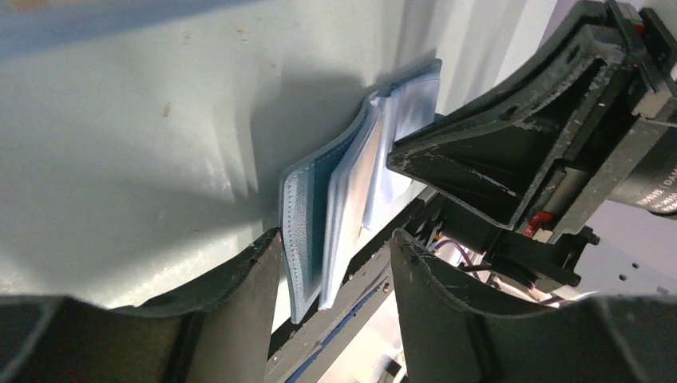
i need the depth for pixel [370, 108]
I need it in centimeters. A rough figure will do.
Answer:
17 centimeters
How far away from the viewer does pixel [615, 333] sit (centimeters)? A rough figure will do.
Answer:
3 centimeters
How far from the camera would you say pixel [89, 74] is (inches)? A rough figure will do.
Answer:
3 inches
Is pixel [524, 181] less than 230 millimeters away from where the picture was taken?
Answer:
Yes
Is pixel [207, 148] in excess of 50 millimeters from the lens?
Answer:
Yes
